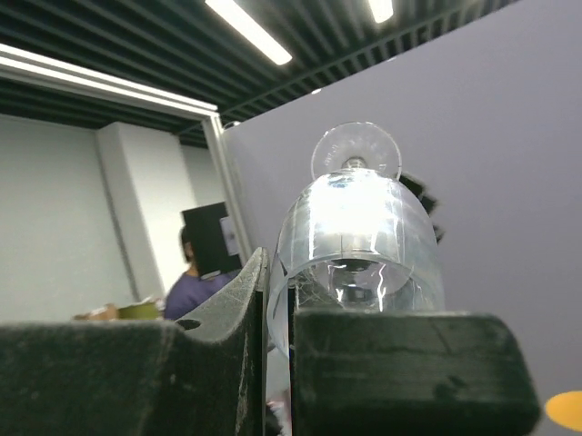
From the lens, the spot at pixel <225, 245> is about 40 in away.
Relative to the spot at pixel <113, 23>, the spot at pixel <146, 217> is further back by 42 in.
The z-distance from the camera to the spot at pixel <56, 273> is 102 in.
